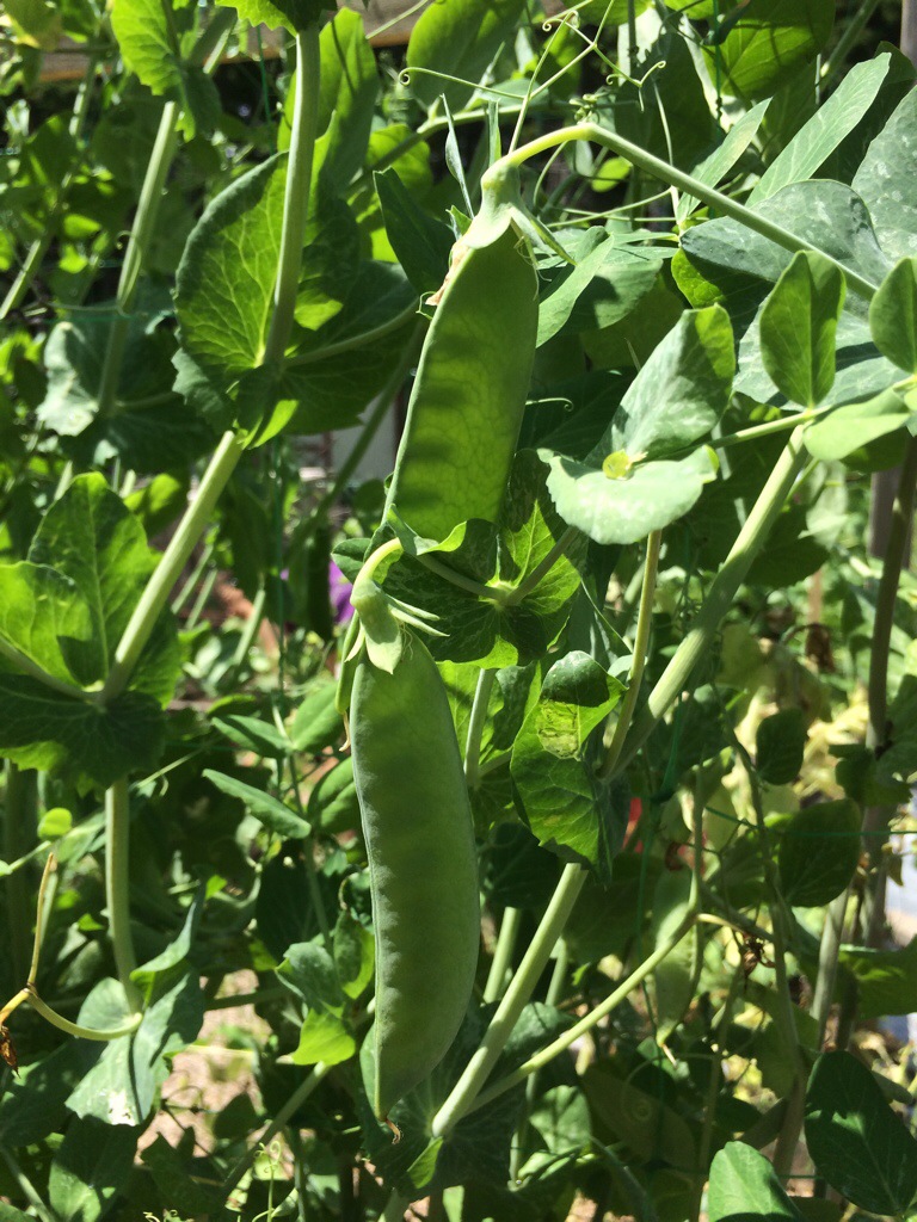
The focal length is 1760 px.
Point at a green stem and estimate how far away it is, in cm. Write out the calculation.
Position in the image: (679, 183)
Edges: (529, 142), (874, 285)
Span in the image = sqrt((874 - 529)^2 + (285 - 142)^2) = 373 px
Physical span: about 5.7 cm
Depth = focal length * physical span / span in the image = 1760 * 5.7 / 373 = 26.9 cm
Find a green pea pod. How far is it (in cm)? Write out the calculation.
Position in the image: (413, 864)
Edges: (406, 633), (420, 1080)
Span in the image = sqrt((420 - 406)^2 + (1080 - 633)^2) = 447 px
Physical span: about 7.3 cm
Depth = focal length * physical span / span in the image = 1760 * 7.3 / 447 = 28.7 cm
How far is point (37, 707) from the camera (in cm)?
41.1
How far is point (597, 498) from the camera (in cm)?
25.2
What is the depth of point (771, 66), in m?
0.37
